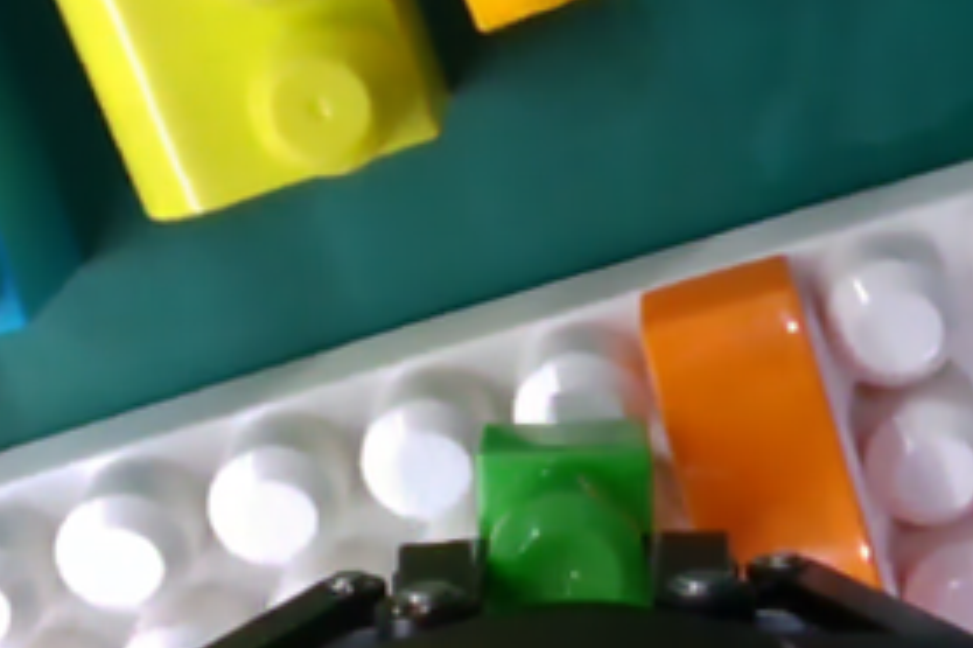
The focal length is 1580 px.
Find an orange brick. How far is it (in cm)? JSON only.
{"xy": [761, 453], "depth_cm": 30.8}
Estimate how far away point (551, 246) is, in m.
0.346
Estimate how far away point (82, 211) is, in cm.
34.1
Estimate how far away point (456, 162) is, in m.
0.341
